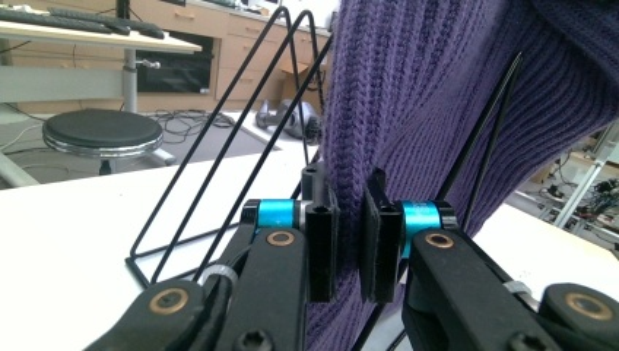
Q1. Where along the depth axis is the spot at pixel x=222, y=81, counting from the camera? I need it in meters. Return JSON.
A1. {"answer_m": 2.799}

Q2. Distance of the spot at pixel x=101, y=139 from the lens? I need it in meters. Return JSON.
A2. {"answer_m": 0.904}

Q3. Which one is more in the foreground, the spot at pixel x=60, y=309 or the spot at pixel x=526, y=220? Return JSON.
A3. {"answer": "spot at pixel x=60, y=309"}

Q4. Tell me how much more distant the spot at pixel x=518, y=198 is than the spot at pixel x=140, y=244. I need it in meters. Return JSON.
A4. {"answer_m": 2.121}

